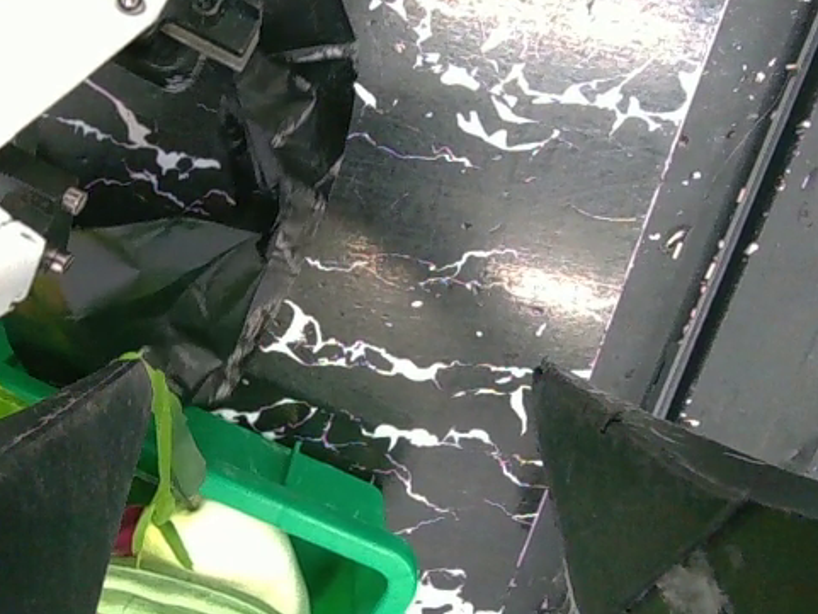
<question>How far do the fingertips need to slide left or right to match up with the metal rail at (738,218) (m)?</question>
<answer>My estimate is 0.160 m right.</answer>
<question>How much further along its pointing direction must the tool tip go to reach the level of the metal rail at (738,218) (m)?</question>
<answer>Looks like 0.113 m.</answer>
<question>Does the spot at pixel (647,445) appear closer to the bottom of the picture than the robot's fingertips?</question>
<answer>Yes.</answer>
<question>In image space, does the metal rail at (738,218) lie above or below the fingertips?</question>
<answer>The metal rail at (738,218) appears above the fingertips in the camera image.</answer>
